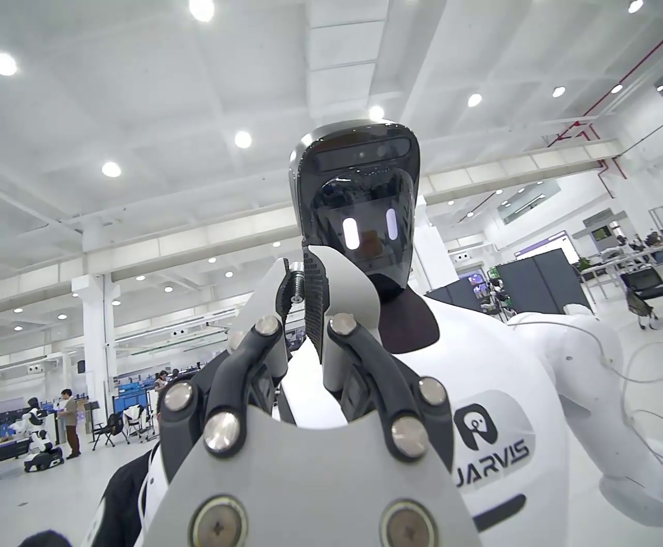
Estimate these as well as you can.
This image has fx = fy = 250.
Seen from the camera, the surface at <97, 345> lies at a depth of 4.58 meters.
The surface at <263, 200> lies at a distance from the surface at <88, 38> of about 2.98 meters.
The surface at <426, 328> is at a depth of 0.28 meters.
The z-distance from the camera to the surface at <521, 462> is 0.18 meters.
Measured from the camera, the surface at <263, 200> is 4.67 meters away.
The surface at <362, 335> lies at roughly 0.08 meters from the camera.
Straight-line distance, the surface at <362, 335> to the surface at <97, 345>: 6.36 meters.
